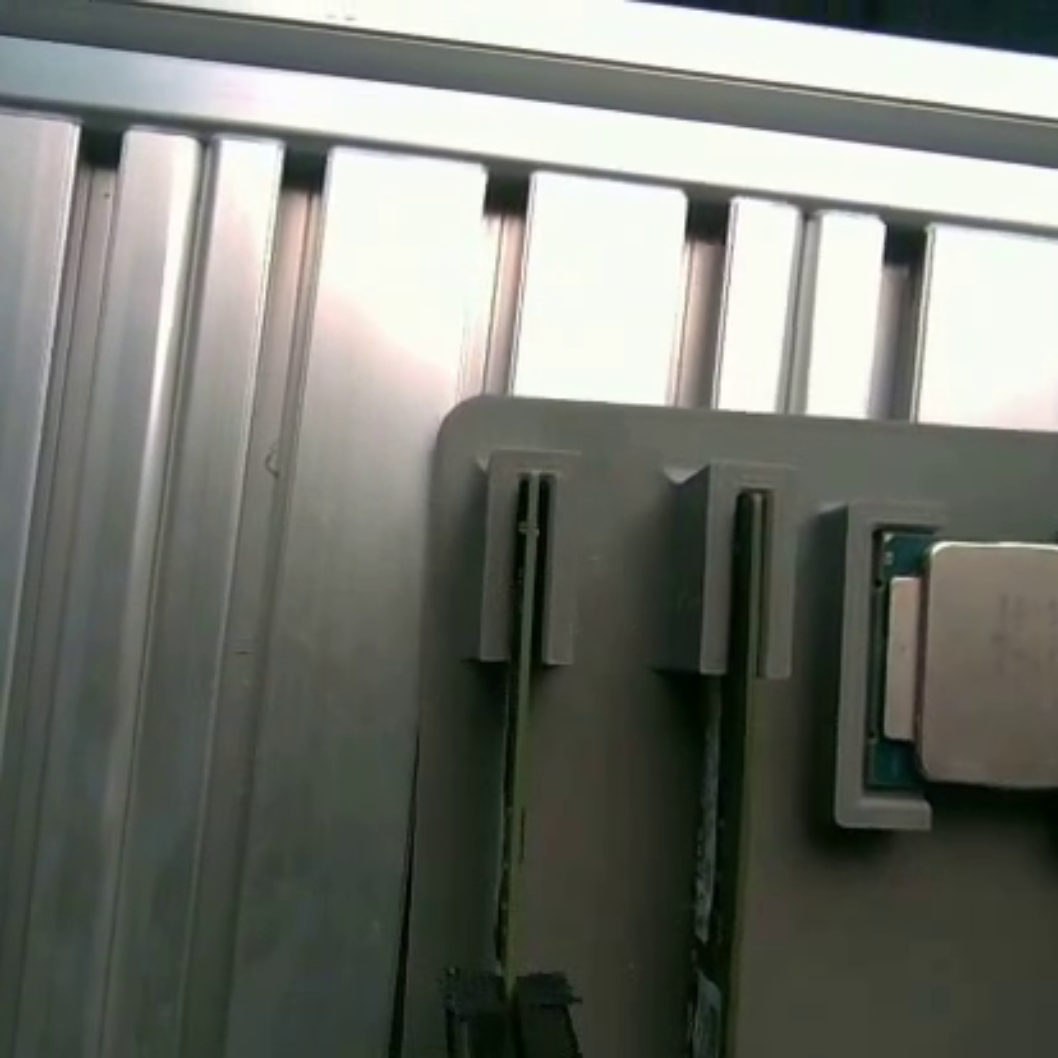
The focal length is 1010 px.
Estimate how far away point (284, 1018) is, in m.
0.189
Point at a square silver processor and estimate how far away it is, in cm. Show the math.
Pixel: (1026, 624)
Endpoints: (1021, 789), (1029, 546)
Span in pixels = sqrt((1029 - 1021)^2 + (789 - 546)^2) = 243 px
True span: about 4.3 cm
Distance = focal length * true span / span in pixels = 1010 * 4.3 / 243 = 17.9 cm
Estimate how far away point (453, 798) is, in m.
0.189
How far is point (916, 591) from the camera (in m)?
0.178
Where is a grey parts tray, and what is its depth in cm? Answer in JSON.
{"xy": [1013, 972], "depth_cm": 18.9}
